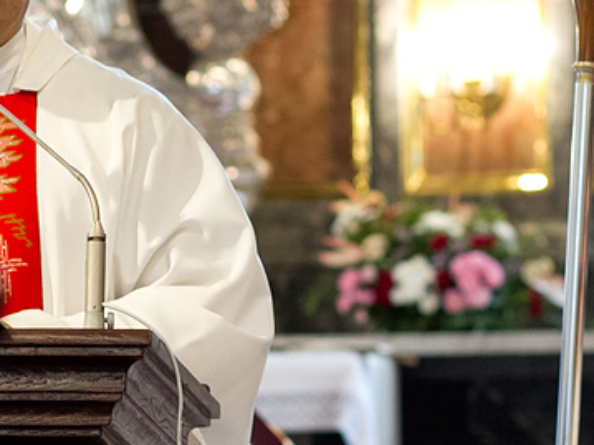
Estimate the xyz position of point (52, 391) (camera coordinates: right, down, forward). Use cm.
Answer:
(-29, 20, 497)

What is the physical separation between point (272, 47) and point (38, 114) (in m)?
9.66

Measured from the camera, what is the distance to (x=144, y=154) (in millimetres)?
6708

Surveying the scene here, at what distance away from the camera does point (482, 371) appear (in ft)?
45.1

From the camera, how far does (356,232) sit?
14.7 metres

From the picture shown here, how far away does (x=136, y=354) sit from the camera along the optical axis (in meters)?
4.95

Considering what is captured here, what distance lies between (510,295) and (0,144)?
24.8ft

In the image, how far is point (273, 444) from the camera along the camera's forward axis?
11.0m

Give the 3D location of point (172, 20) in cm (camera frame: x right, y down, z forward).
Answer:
(-45, -73, 1541)

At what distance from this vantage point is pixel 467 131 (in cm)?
1597

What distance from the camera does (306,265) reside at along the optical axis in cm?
1594

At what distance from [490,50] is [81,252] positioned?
927cm

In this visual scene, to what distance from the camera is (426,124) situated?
16135mm

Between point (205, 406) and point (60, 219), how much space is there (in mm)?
954

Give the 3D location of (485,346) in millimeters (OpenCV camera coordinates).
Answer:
(604, 398, 13684)

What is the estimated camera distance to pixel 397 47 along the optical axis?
16.2 m

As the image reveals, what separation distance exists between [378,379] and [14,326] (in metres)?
7.32

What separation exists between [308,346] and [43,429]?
8501 mm
